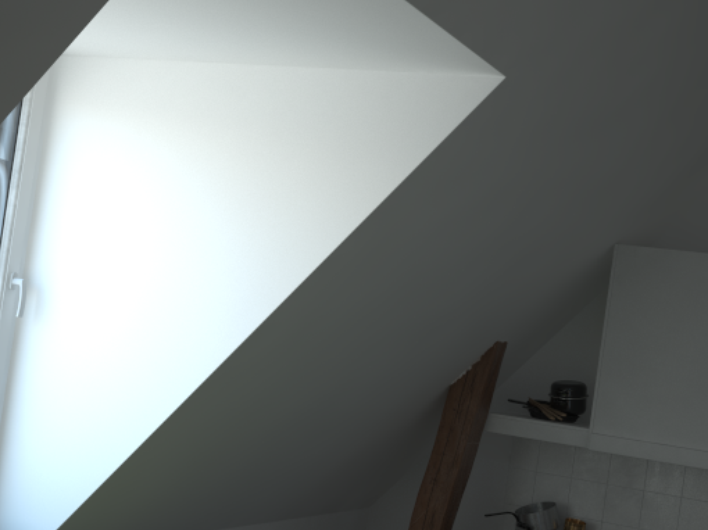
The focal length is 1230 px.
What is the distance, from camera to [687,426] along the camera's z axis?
200 inches

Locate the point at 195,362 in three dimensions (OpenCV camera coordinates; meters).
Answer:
(-0.48, 0.30, 3.83)

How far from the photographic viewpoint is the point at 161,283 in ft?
12.9

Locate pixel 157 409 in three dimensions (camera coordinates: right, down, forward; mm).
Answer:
(-606, 452, 3876)

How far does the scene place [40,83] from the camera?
13.6 ft

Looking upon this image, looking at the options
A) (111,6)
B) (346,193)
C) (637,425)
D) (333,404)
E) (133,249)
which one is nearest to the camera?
(111,6)

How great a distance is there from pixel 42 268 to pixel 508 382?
260 centimetres

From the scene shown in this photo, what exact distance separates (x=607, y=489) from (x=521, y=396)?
0.61 metres

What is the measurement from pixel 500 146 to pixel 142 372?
132 cm

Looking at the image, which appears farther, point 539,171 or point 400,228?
point 539,171

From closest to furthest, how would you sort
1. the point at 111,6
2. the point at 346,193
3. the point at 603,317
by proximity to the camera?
the point at 111,6
the point at 346,193
the point at 603,317

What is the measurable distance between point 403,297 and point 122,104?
1126mm

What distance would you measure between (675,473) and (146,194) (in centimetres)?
289

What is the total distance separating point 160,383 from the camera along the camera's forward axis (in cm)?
388

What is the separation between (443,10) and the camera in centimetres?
300

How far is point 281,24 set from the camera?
3.29 metres

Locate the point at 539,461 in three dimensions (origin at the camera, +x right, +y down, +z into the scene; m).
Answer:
(0.89, 0.94, 5.84)

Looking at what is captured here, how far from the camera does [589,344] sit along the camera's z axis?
19.0 ft

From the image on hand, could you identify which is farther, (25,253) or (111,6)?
(25,253)

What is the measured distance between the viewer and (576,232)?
16.1 ft

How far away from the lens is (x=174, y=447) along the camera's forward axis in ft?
13.3

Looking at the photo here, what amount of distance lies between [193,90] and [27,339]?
38.9 inches
